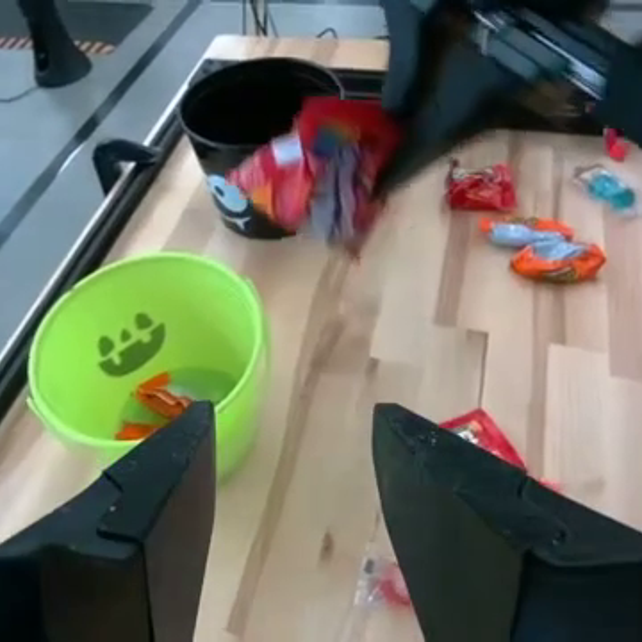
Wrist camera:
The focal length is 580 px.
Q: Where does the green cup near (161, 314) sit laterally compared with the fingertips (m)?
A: left by 0.074
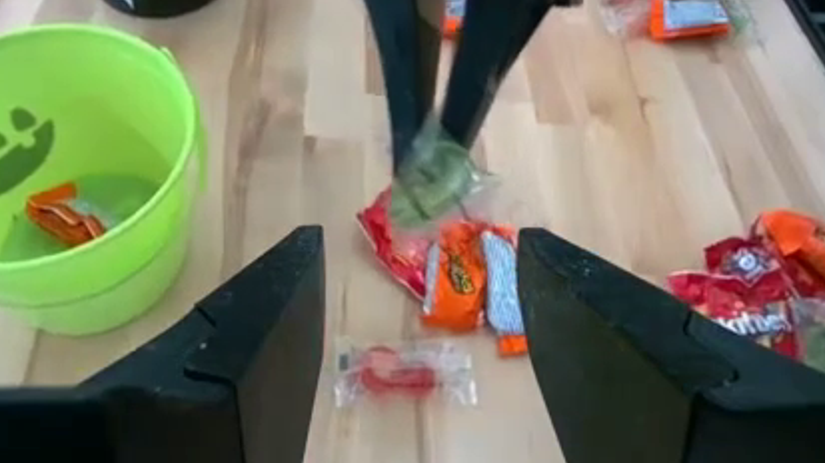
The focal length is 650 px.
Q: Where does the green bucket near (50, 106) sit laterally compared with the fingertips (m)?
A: left by 0.196
